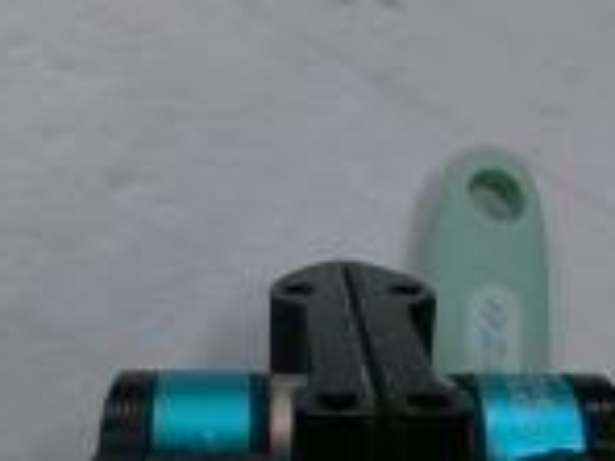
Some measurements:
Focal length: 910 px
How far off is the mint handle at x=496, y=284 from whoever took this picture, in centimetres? 10.6cm
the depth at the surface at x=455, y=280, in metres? 0.106m
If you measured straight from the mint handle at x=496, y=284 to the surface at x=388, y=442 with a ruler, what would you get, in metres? 0.036m
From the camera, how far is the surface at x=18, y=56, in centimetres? 12.7cm
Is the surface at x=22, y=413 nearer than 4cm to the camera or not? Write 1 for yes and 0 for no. 0
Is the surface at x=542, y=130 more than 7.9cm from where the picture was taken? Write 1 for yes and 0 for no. 1
